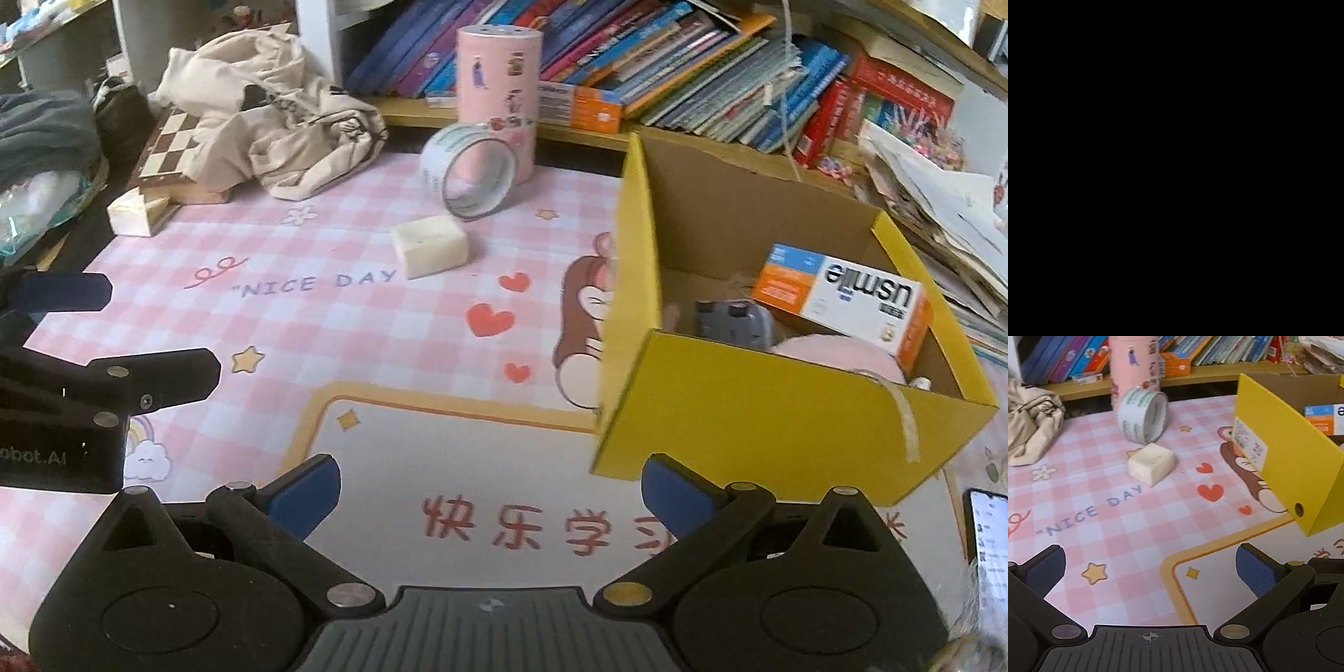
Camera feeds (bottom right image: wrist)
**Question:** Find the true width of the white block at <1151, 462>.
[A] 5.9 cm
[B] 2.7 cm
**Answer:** [A]

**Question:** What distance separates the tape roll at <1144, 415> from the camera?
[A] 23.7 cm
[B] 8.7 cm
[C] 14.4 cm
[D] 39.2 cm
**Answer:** [D]

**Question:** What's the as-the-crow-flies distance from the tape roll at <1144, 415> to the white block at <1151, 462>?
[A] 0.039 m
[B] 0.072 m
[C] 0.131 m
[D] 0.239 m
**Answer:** [B]

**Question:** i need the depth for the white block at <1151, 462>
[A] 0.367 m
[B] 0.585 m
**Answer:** [A]

